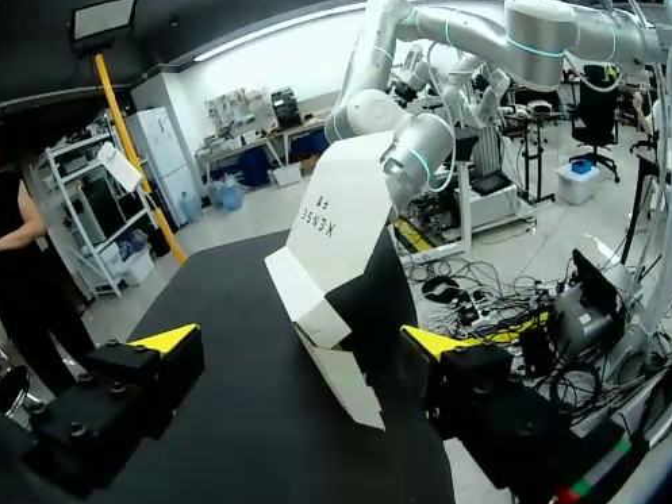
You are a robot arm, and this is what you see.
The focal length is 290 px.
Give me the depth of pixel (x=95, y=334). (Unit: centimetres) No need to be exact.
193 cm

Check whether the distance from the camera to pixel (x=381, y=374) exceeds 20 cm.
Yes

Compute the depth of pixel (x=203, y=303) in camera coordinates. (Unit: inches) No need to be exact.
25 in

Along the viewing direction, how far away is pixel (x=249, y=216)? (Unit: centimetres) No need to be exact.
347 cm

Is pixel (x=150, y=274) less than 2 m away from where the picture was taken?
No

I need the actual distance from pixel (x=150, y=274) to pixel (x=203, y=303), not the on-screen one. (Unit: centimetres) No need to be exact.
276 cm

